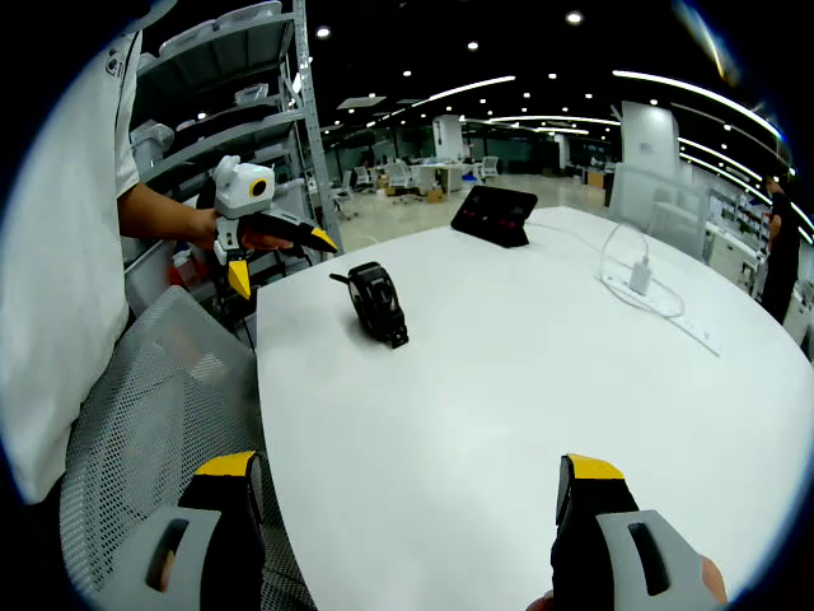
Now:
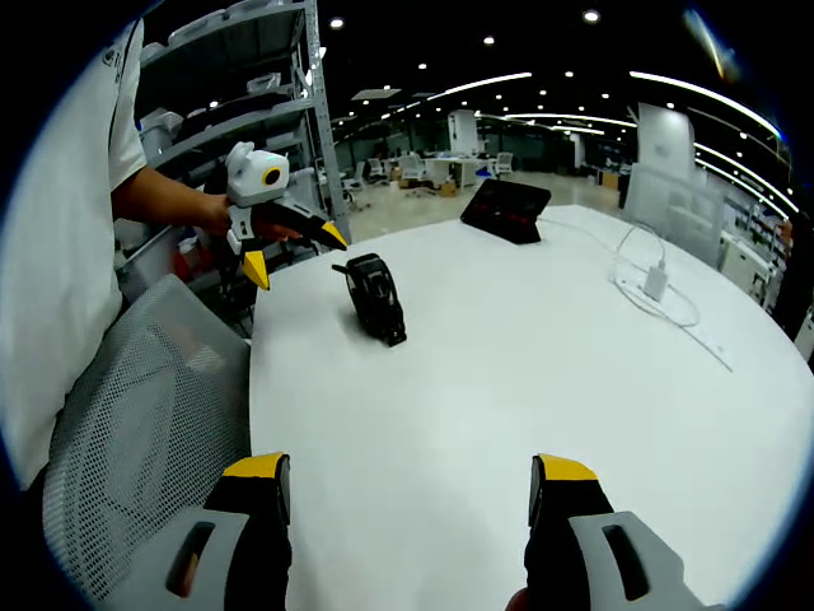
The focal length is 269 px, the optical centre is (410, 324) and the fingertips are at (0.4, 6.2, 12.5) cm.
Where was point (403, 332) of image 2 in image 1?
[405, 335]
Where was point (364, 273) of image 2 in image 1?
[367, 280]
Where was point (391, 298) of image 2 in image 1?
[392, 303]
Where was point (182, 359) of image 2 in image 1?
[185, 369]
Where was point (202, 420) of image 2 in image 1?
[212, 428]
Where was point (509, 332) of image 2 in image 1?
[504, 331]
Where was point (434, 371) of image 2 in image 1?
[436, 370]
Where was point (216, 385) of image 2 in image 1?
[222, 393]
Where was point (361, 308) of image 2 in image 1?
[364, 314]
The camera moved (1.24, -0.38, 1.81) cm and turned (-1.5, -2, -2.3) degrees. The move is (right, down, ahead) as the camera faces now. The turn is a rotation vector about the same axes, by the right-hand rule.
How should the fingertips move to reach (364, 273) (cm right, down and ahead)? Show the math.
In image 1: (367, 280)
Lens distortion: small
With the camera's turn undone = (367, 280) rotated by (1.5, 2, 2.3) degrees = (378, 271)
Shift in x = 378 - 364 = 14 px
Pixels from centre = 378 - 410 = -32 px
Depth = (focal length * move right - pixels from centre * move ahead) / shift = (269 * 1.24 - (-32) * 1.81) / 14 = (333.56 - (-57.92)) / 14 = 391.48 / 14 = 28.0 cm
Right of the camera = (x - centre x) * depth / focal length = (364 - 410) * 28.0 / 269 = -4.8 cm
Down from the camera = (y - centre y) * depth / focal length = (273 - 324) * 28.0 / 269 = -5.3 cm
From the fingertips = (right, down, depth) - fingertips = (-4.8, -5.3, 28.0) - (0.4, 6.2, 12.5) = (-5.2, -11.5, 15.5) cm
Between the fingers? no
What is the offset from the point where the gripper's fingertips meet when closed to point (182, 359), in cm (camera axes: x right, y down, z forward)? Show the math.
In image 1: (185, 369)
Lens distortion: too large to triangulate
Depth by eye: about 21.2 cm
Right of the camera: about -24.7 cm
Down from the camera: about 3.8 cm
From the fingertips = (right, down, depth) - fingertips = (-24.7, 3.8, 21.2) - (0.4, 6.2, 12.5) = (-25.1, -2.4, 8.7) cm
Between the fingers? no
